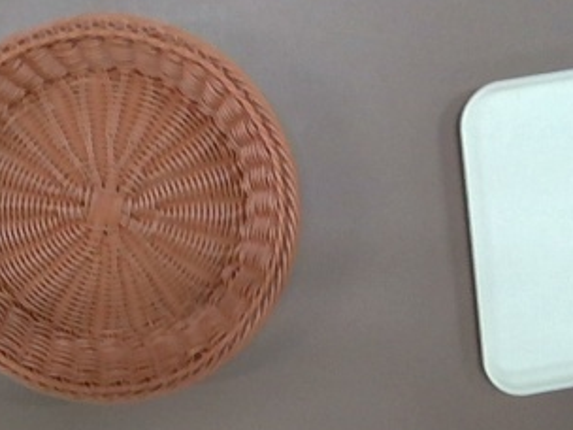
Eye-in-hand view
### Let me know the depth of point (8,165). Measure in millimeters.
It's about 558 millimeters away.

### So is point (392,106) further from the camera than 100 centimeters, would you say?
Nope.

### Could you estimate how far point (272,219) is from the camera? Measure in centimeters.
Point (272,219) sits about 56.6 centimeters away.

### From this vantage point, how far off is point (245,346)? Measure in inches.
I'd estimate 24.5 inches.

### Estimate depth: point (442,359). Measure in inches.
Approximately 25.8 inches.

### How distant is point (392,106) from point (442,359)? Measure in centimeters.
I'd say 22.0 centimeters.

